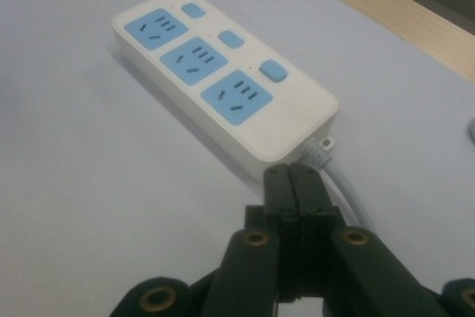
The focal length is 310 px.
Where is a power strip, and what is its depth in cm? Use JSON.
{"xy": [223, 84], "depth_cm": 19.5}
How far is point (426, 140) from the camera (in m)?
0.223
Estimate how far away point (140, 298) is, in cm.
5.7
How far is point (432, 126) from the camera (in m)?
0.229
